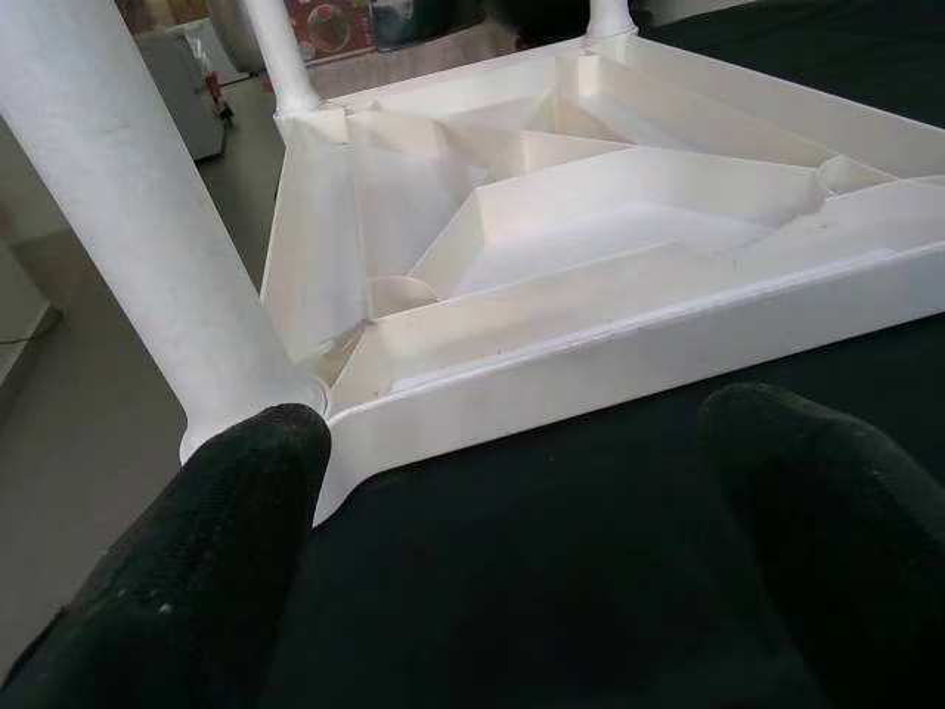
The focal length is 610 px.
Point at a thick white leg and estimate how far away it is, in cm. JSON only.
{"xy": [86, 114], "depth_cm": 14.1}
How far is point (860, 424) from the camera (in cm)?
7.4
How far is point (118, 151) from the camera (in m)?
0.148
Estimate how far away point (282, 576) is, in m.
0.079
